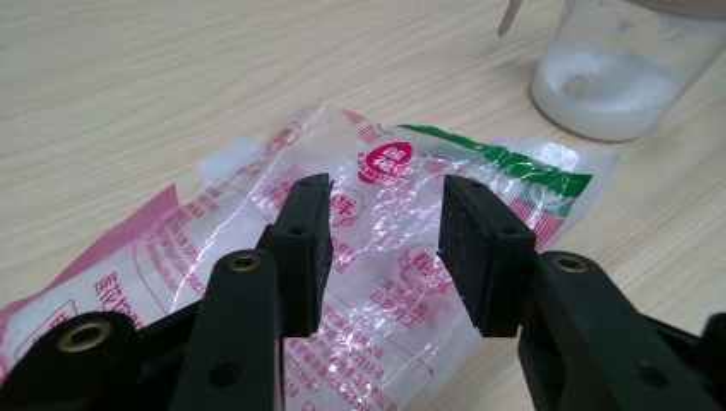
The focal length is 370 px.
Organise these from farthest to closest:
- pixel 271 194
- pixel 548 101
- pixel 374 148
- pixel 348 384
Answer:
1. pixel 548 101
2. pixel 374 148
3. pixel 271 194
4. pixel 348 384

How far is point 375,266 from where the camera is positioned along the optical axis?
13.5cm

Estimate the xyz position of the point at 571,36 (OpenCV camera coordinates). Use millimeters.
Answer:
(112, -89, 195)

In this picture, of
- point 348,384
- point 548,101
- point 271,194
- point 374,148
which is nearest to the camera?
point 348,384

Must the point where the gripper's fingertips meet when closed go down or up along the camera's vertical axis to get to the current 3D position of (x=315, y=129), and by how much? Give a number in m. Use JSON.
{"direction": "up", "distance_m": 0.039}

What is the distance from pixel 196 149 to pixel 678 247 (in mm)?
255

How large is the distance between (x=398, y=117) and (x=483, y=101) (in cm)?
5.8

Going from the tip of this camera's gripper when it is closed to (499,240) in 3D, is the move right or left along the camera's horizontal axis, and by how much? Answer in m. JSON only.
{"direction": "right", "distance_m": 0.017}

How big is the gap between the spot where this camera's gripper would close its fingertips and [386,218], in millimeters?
35

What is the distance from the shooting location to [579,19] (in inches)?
7.39

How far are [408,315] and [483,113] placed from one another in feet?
0.51

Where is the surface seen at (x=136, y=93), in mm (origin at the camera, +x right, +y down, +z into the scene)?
(-144, -71, 236)

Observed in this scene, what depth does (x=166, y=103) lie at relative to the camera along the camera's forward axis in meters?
0.23

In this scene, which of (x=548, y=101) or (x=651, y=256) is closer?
(x=651, y=256)

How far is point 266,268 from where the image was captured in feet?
0.23

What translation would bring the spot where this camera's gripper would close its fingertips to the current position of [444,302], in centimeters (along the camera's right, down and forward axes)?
(1.8, 2.7, 1.5)

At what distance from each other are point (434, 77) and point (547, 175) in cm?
12.8

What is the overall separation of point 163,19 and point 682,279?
371mm

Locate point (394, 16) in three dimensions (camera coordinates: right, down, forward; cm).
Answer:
(2.7, -15.1, 29.7)

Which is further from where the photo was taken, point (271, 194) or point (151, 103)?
point (151, 103)

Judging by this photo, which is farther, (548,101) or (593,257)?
(548,101)

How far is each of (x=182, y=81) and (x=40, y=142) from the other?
3.42 inches

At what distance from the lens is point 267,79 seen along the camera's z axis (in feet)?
0.81

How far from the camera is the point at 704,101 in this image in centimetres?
24.3

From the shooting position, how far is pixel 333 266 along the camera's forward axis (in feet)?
0.44

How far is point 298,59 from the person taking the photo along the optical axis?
26.0 centimetres

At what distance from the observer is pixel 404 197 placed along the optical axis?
0.15 meters
